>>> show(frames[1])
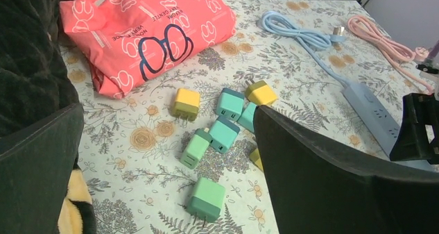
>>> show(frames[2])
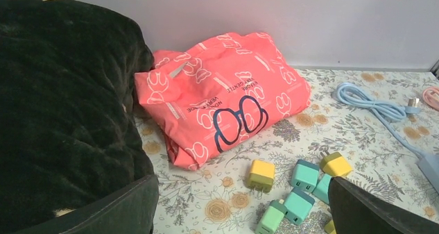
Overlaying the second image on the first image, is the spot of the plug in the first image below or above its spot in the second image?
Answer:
Above.
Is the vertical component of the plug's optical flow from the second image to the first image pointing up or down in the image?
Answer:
Up.
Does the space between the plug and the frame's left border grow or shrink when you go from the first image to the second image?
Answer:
Grow.
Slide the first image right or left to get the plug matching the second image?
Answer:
Right.
